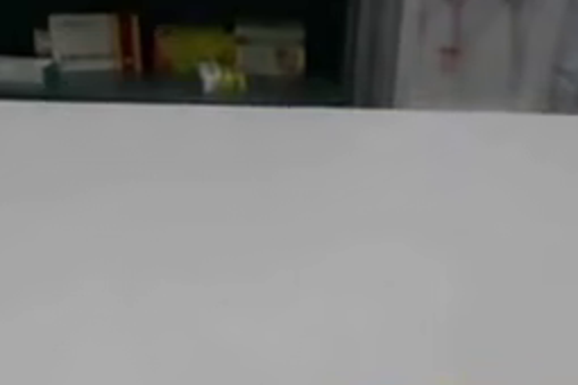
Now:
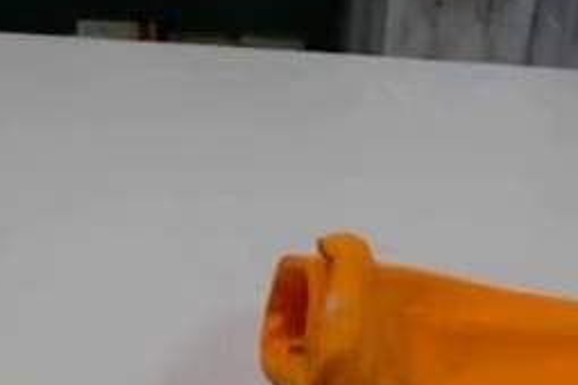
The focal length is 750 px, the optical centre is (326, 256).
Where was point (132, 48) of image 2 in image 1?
[122, 117]
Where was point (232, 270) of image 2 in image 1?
out of view
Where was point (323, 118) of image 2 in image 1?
[418, 251]
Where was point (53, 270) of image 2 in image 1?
out of view
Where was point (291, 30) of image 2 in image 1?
[290, 17]
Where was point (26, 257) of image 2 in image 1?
out of view
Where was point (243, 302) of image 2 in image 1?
out of view
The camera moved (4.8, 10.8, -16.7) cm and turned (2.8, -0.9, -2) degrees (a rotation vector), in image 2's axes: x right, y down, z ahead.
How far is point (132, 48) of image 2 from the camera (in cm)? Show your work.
In image 1: (122, 117)
Lens distortion: small
With the camera's turn undone = (122, 117) rotated by (-2.8, 0.9, 2) degrees = (140, 148)
Shift in y = 148 - 48 = 100 px
Pixels from centre = 148 - 256 = -108 px
Depth = (focal length · move down - pixels from centre · move ahead) / shift = (750 · 10.8 - (-108) · (-16.7)) / 100 = (8100 - 1803.6) / 100 = 6296.4 / 100 = 63.0 cm
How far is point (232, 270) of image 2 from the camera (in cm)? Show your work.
In image 1: out of view, so can't triangulate
Depth ≈ 31.6 cm
